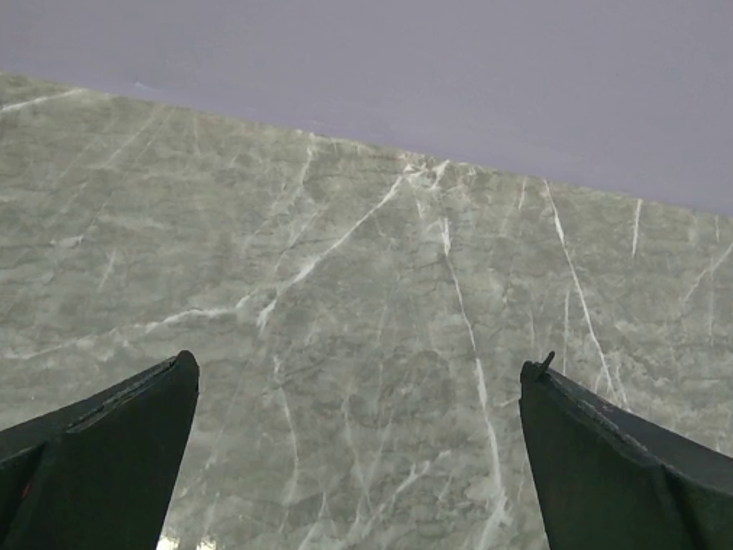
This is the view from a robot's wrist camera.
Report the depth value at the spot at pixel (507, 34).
approximately 367 millimeters
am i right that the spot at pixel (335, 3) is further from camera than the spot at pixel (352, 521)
yes
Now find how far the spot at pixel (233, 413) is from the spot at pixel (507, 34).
approximately 289 millimeters
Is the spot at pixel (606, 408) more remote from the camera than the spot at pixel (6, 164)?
no
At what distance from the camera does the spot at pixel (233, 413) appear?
approximately 315 millimeters
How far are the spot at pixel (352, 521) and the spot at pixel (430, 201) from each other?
approximately 232 millimeters
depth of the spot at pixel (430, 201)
approximately 425 millimeters
